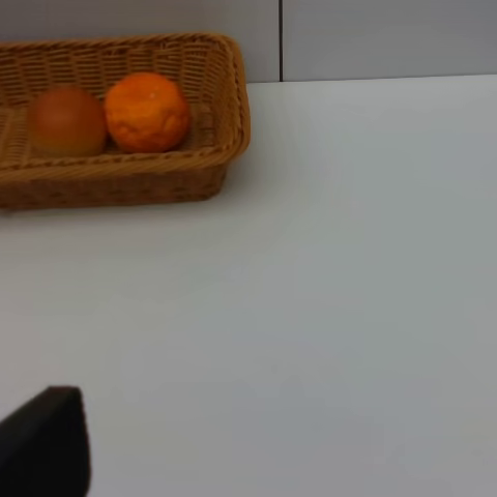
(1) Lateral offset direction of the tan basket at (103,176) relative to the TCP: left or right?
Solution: left
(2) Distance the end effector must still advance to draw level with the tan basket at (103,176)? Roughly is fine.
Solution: 359 millimeters
